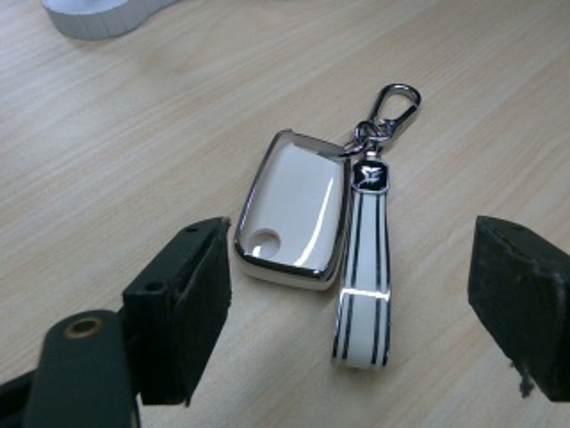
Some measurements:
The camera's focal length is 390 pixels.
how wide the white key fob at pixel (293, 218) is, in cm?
4.2 centimetres.

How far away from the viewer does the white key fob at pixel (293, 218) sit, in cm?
15.4 centimetres.

